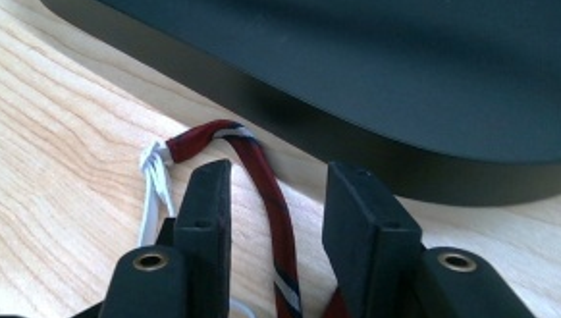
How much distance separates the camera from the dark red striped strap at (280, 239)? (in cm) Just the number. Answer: 13.3
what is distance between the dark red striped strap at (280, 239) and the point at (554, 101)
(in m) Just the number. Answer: 0.108
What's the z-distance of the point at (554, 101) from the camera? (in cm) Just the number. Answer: 15.5
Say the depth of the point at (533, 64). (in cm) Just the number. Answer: 16.3
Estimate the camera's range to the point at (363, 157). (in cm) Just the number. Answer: 13.1
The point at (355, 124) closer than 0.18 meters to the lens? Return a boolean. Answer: true
